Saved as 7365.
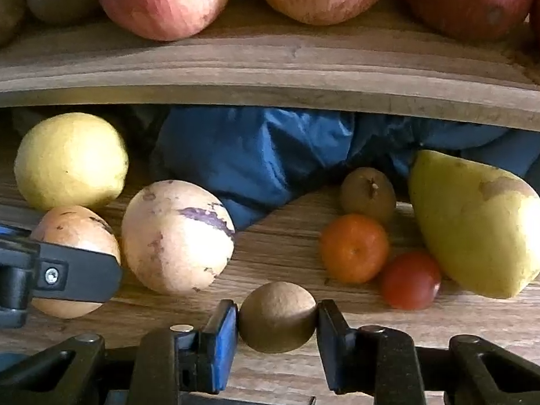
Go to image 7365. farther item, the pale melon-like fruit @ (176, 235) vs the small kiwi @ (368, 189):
The small kiwi.
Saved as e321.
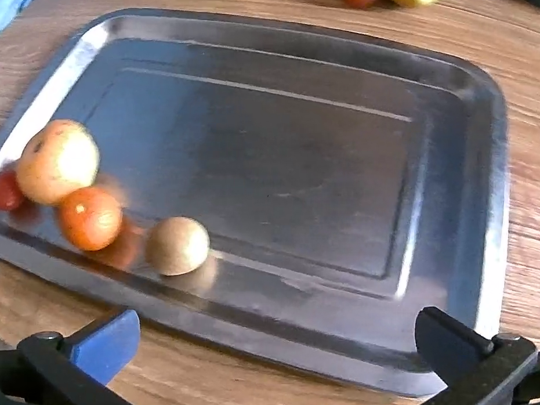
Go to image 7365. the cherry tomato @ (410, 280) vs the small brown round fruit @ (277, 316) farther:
The cherry tomato.
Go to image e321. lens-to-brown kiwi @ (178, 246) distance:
8 in.
